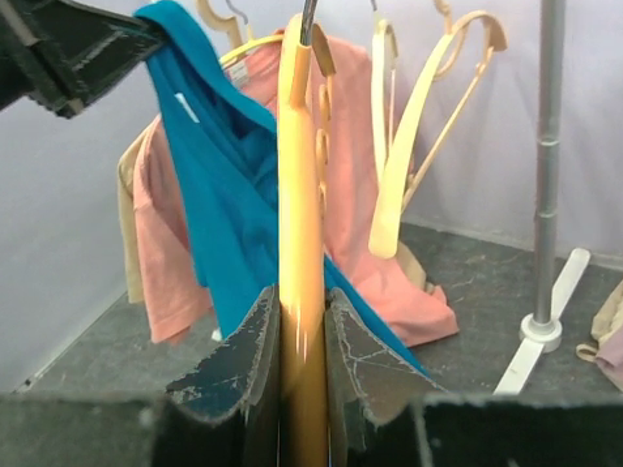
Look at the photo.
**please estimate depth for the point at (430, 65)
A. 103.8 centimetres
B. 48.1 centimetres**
B

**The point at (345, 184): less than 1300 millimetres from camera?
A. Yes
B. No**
A

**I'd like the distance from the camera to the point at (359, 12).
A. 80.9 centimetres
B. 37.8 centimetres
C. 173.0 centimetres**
A

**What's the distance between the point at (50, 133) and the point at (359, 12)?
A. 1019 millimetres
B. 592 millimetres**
B

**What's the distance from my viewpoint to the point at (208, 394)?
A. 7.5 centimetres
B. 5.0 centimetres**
A

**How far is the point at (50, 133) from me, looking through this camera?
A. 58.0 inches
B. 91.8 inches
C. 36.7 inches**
C

